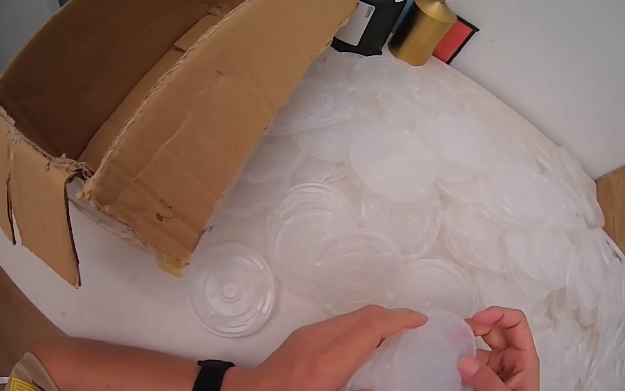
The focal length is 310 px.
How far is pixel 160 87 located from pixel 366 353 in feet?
0.647

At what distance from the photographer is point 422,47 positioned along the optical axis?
0.419m

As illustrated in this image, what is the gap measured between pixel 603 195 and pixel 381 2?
55.4 centimetres

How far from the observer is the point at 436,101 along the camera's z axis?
378 millimetres

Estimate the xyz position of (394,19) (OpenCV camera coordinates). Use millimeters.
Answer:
(105, -260, 392)

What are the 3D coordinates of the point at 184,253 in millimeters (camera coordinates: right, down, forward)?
(-83, 34, 184)

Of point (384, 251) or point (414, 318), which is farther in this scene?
point (384, 251)

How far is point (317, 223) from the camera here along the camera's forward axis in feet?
0.950

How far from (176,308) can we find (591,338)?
0.546 m

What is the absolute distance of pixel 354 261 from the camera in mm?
272

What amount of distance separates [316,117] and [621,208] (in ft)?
1.867

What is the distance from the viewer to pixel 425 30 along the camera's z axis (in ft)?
1.277

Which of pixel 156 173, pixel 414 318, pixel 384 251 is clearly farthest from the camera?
pixel 384 251

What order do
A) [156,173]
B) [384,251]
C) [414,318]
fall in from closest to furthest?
[156,173]
[414,318]
[384,251]

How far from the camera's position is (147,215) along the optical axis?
0.518ft

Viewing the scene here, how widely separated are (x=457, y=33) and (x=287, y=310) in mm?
474

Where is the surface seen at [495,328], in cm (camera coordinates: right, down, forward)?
(15.7, 11.5, 21.9)

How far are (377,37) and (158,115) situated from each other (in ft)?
1.194

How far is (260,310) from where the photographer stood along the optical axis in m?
0.271

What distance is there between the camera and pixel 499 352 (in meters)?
0.216

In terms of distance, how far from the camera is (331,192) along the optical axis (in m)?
0.293
